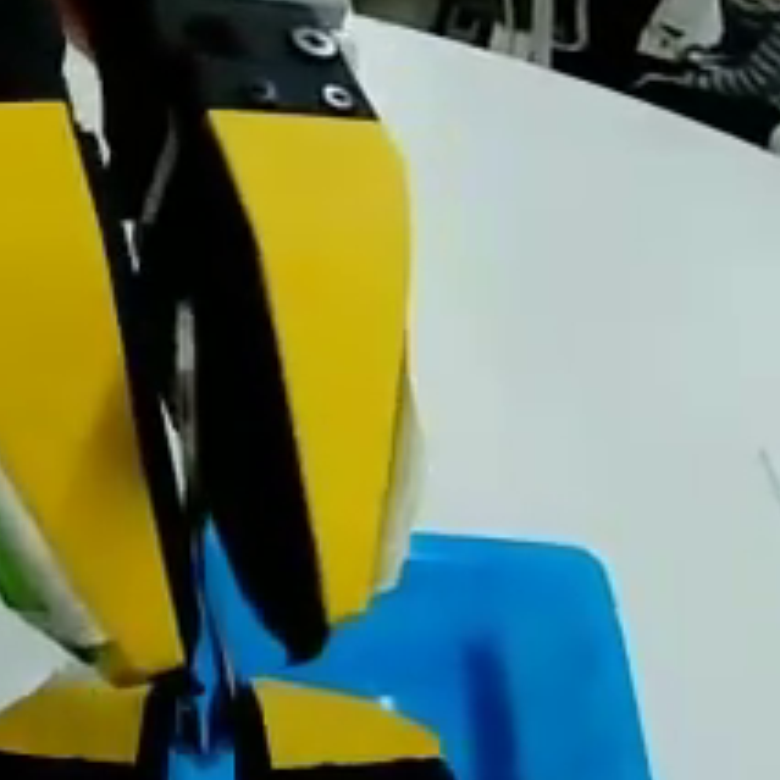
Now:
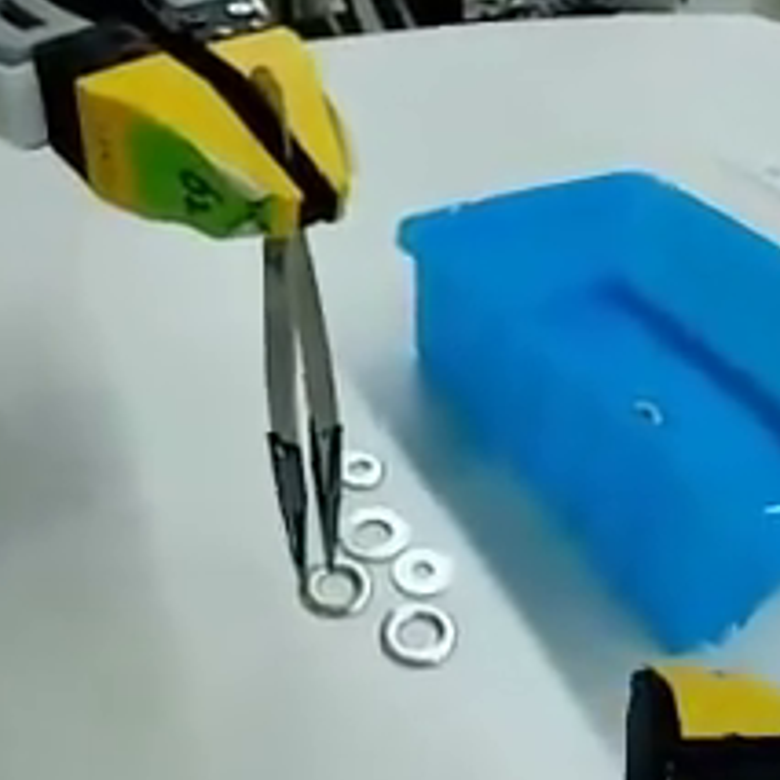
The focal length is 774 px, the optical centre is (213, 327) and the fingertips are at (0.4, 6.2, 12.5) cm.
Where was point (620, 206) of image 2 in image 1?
[537, 572]
